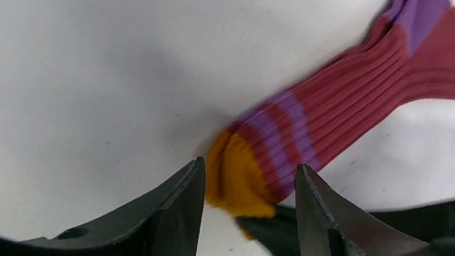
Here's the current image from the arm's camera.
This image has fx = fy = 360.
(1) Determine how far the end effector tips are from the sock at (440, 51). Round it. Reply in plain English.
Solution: 21 cm from the fingertips.
